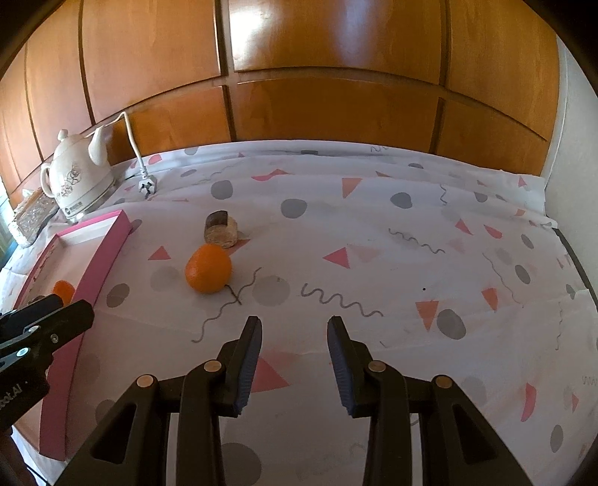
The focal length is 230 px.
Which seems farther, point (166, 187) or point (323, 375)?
point (166, 187)

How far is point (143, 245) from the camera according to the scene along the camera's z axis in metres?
0.225

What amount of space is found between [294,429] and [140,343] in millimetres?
132

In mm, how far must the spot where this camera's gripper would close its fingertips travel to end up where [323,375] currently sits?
42

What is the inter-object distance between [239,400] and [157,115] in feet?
1.665

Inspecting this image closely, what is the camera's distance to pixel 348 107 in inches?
12.77

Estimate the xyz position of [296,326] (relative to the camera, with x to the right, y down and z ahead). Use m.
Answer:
(0.002, 0.048, 0.162)

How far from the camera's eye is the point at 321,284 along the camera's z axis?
189 millimetres

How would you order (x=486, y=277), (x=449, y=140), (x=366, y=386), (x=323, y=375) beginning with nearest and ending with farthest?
(x=366, y=386), (x=323, y=375), (x=486, y=277), (x=449, y=140)

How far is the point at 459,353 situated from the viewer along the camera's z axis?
133mm

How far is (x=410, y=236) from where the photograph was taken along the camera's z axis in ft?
0.740

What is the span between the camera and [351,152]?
1.182ft

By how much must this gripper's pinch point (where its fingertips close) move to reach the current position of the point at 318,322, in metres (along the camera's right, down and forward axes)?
(0.017, 0.009, 0.035)

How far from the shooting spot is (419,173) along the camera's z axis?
31.7 cm

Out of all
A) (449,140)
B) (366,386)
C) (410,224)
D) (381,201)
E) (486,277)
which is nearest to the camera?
(366,386)

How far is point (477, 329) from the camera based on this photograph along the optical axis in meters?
0.144

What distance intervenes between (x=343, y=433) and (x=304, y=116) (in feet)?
1.404

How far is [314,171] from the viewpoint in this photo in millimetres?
320

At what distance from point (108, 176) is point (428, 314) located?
1.886ft

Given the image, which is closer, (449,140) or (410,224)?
(410,224)

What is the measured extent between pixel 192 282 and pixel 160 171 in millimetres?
347

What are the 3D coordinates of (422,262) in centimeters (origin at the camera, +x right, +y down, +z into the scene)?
(12.6, 0.2, 20.0)

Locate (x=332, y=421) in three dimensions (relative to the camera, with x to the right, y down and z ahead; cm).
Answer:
(2.3, 9.7, 11.3)

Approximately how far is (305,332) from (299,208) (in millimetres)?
149

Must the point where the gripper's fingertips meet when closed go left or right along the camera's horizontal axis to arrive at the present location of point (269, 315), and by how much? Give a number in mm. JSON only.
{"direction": "left", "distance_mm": 20}

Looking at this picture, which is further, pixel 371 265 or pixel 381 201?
pixel 381 201

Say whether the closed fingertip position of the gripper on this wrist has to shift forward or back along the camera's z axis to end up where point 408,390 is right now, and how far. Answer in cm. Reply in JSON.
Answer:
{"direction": "back", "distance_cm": 6.3}
